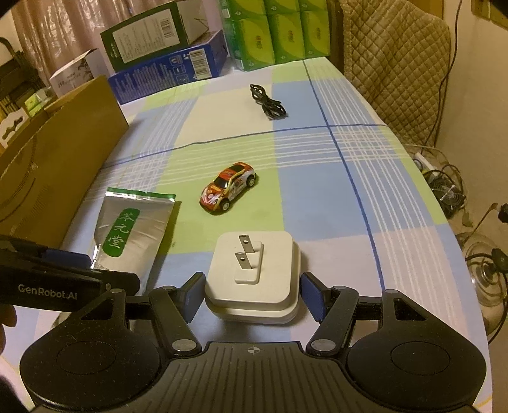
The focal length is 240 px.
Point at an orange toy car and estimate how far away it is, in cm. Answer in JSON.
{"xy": [229, 187], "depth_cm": 22.8}
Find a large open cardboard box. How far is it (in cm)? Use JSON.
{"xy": [57, 165], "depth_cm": 23.8}
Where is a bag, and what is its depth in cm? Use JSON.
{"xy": [130, 232], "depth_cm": 19.4}
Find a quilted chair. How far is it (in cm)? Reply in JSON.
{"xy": [397, 64], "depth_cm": 50.2}
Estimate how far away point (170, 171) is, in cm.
29.1
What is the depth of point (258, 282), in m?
0.129
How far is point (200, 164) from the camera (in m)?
0.288
